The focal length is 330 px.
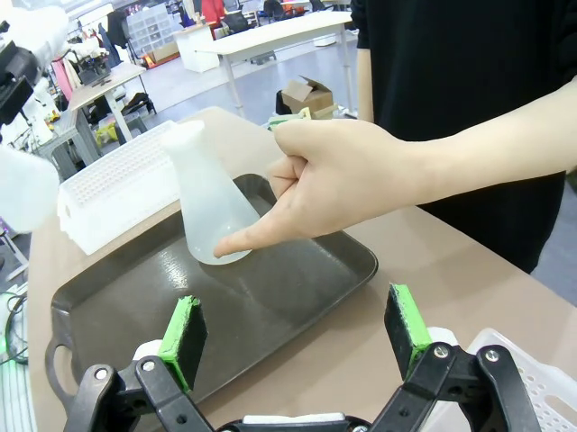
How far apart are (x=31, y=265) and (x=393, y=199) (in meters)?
0.679

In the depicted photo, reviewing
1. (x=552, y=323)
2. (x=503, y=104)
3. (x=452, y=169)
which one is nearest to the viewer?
(x=452, y=169)

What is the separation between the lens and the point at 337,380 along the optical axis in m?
0.280

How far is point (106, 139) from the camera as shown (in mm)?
3273

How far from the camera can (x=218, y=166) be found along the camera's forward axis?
1.185 ft

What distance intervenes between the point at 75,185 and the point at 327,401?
63.5cm

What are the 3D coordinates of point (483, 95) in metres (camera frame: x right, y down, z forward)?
(0.219, -0.145, 0.303)

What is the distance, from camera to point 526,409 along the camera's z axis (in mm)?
65

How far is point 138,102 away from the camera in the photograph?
3.684 meters

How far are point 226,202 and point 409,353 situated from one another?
1.005 ft

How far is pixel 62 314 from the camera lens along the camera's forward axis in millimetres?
386

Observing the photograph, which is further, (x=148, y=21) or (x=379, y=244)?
(x=148, y=21)

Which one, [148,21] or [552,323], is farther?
[148,21]

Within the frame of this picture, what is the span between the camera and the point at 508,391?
0.070 meters

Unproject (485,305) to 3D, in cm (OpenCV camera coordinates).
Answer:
(20.8, 8.7, 29.7)

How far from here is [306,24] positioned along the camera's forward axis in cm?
187.0

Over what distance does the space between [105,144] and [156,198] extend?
3450 mm
